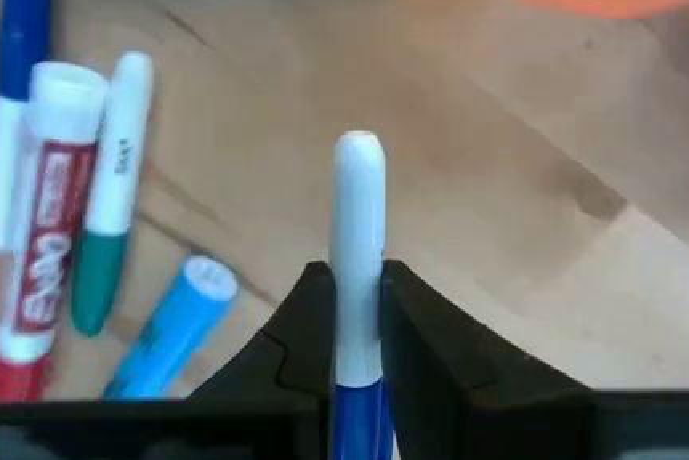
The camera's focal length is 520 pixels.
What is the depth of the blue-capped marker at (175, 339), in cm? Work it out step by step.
True span ≈ 1.5 cm
Edge pixels: (148, 321), (193, 350)
Span in pixels = √((193 - 148)² + (350 - 321)²) = 54 px
Distance from the camera = focal length · true span / span in pixels = 520 · 1.5 / 54 = 14.4 cm
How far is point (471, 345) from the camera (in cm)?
7.2
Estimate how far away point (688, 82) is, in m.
0.125
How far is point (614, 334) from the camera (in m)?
0.149
